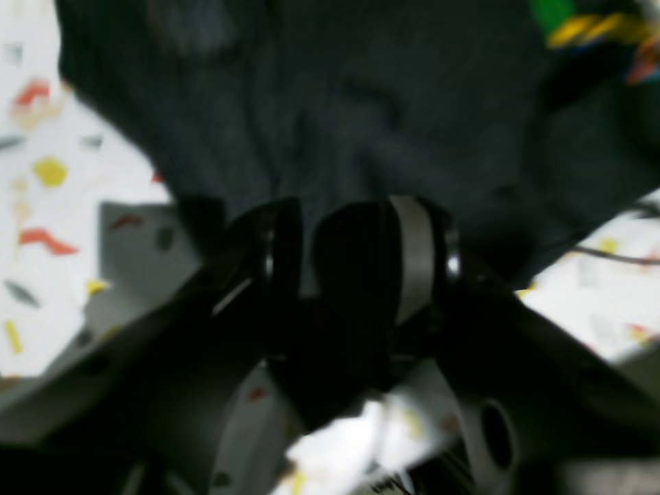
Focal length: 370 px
(1) Tell me if the spot at pixel (141, 135) is beyond 10 cm from the camera.
Solution: Yes.
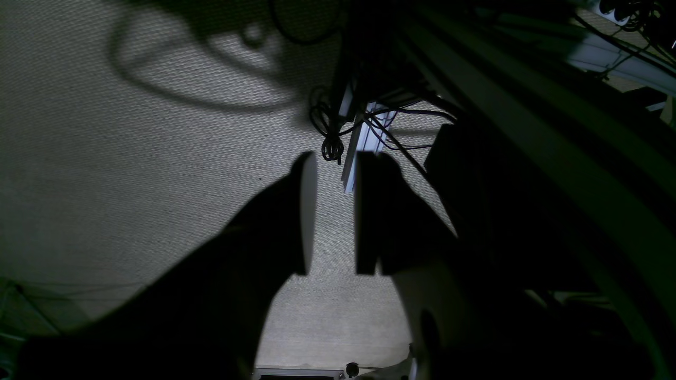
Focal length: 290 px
(2) Tell me if the spot at pixel (318, 122) is beyond 30 cm from the camera.
Solution: Yes.
